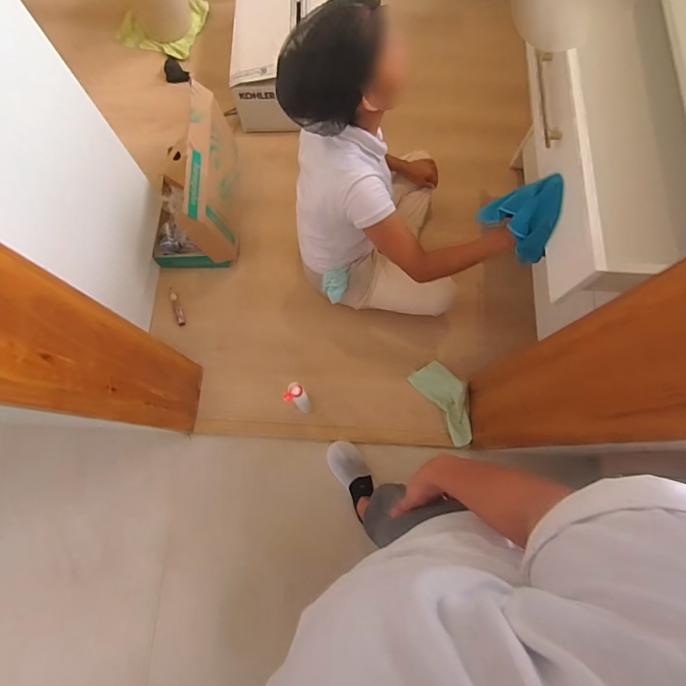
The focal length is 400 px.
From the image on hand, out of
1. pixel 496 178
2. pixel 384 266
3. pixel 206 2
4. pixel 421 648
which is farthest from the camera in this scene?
pixel 206 2

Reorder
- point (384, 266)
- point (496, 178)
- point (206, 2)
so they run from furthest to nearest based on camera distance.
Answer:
point (206, 2) → point (496, 178) → point (384, 266)

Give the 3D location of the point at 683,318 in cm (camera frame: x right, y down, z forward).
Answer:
(39.2, -2.9, 47.3)

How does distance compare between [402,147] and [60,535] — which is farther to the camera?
[402,147]

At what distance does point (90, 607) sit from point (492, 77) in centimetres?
222.1

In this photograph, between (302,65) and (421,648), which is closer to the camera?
(421,648)

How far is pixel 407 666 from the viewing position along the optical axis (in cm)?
19.6

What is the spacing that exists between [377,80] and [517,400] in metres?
0.73

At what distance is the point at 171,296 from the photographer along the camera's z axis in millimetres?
1419

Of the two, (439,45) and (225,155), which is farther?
(439,45)

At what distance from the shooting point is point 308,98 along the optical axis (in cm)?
78.9

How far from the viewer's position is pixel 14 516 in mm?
1359

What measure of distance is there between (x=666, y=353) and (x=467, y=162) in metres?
1.26

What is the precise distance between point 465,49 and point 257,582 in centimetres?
198.9

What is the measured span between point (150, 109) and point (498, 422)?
1.69 meters

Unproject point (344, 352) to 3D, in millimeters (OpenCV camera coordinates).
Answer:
(5, 27, 1307)

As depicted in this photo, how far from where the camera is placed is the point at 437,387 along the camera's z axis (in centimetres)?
129.3

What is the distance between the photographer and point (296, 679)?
237 millimetres

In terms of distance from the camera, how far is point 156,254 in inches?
55.03

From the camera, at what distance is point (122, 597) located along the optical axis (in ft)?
4.20

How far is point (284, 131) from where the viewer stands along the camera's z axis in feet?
5.21

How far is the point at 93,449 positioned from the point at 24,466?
257 mm

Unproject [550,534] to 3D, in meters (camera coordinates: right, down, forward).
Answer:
(0.129, 0.119, 0.256)
